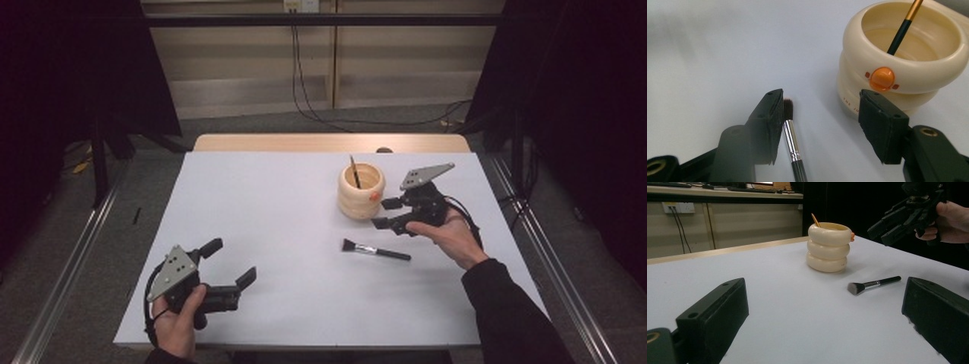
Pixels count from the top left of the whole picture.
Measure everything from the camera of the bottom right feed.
[request] how wide would u say the cream cup at (x=828, y=248) is
Round it. Tell me briefly.
[reply] Around 4 inches across.
